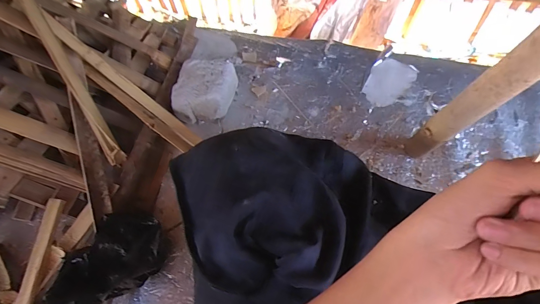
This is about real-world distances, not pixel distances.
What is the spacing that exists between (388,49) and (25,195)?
0.849 meters

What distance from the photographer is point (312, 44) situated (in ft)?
2.758

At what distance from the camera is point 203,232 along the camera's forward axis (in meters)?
0.406

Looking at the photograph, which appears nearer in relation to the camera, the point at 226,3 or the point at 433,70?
the point at 433,70

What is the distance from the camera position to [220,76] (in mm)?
669

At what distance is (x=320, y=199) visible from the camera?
1.435ft

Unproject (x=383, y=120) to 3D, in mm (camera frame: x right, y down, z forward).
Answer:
(261, -72, 709)

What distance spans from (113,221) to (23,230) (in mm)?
206

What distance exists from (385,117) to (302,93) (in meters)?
0.200

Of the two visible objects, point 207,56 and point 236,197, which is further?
point 207,56

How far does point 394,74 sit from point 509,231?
64.9 centimetres

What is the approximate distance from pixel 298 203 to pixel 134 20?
25.59 inches

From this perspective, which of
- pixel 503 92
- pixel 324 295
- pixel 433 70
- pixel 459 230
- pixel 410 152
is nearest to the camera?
pixel 459 230

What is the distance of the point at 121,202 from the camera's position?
569mm

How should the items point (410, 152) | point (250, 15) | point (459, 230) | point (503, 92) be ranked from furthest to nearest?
point (250, 15)
point (410, 152)
point (503, 92)
point (459, 230)

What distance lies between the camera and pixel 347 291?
0.876ft

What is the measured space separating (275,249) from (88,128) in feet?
1.454

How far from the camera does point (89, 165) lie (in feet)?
1.831

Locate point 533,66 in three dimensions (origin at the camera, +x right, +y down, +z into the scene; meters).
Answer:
(0.287, -0.094, 0.338)

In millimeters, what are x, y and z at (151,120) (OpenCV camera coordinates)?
(-240, -63, 625)

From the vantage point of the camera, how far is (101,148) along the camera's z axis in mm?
578

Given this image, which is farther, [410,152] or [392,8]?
[392,8]

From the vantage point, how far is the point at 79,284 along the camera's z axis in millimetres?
464
